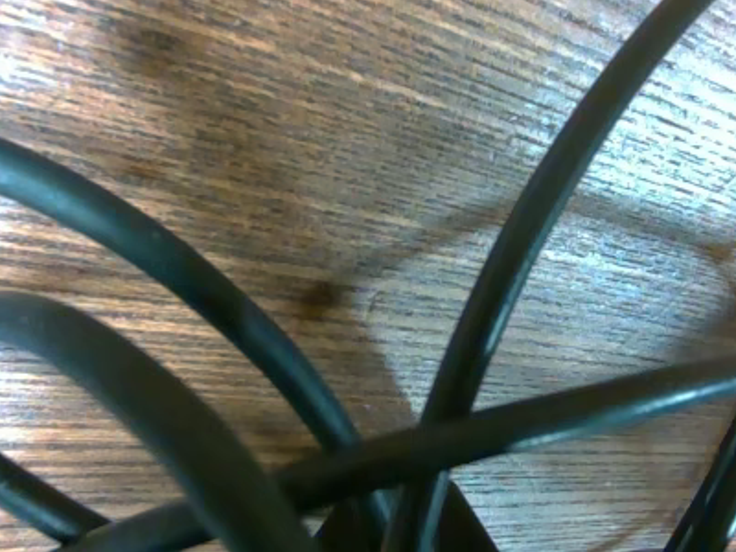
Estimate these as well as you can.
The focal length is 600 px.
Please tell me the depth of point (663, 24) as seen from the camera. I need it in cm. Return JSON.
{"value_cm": 7.4}

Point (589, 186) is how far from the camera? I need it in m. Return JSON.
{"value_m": 0.083}

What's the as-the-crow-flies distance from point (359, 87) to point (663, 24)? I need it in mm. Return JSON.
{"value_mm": 40}

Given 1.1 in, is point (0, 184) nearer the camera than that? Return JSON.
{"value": false}

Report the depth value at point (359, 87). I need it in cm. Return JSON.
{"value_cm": 6.8}

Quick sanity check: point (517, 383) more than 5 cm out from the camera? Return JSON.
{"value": true}

